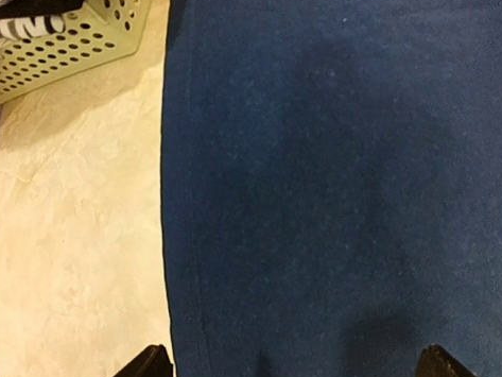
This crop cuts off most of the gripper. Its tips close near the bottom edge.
**Question:** how much further does the gripper need to advance to be level with the pale perforated plastic basket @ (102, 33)
(Unit: centimeters)
**Answer:** About 20.6 cm

**Question:** how much further does the gripper need to advance to be level with the navy garment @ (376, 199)
(Unit: centimeters)
**Answer:** About 11.1 cm

**Question:** left/right distance from the fingertips to the navy garment
(Unit: centimeters)
**Answer:** Right 4.5 cm

**Question:** In the image, to point at the pale perforated plastic basket, up or down for the end effector?
**Answer:** Up

